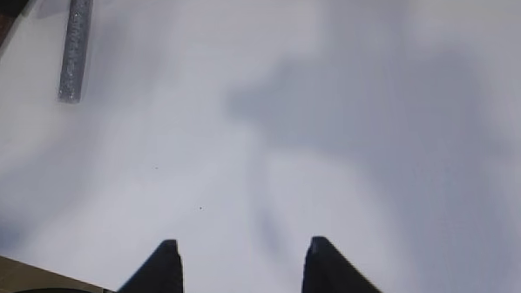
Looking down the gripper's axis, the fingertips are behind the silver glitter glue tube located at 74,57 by 25.8 cm.
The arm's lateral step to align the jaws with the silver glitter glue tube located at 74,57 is 13.0 cm to the left.
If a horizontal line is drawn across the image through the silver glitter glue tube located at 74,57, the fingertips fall below it.
